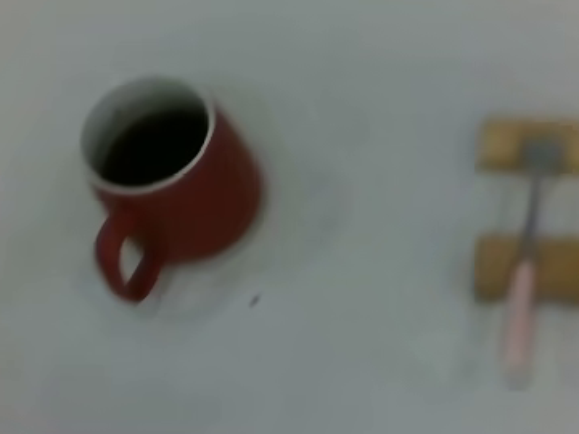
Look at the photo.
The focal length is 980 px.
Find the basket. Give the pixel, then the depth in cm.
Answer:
not in the image
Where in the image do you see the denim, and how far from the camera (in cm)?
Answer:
no denim in this image
Where in the image do you see the red cup, and how far from the camera (in cm)?
Answer:
(179, 188), 50.9 centimetres
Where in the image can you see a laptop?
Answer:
no laptop in view
